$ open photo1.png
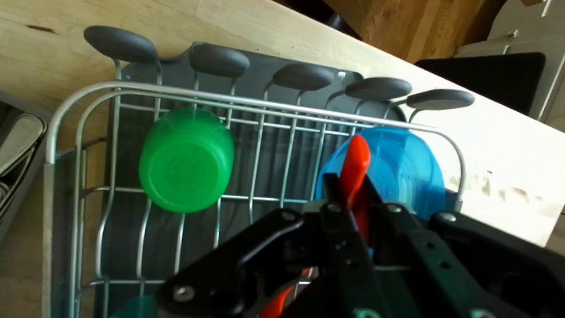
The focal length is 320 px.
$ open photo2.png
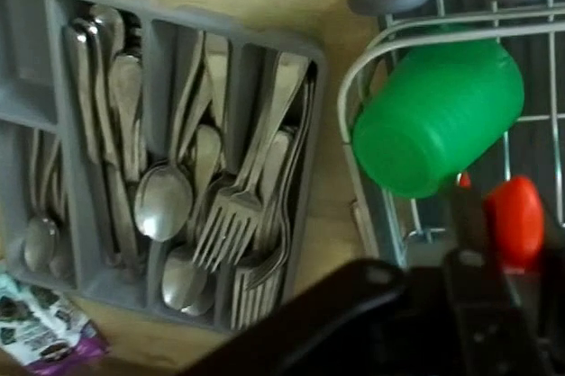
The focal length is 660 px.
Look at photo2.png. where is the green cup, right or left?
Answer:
right
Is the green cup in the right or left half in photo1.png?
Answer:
left
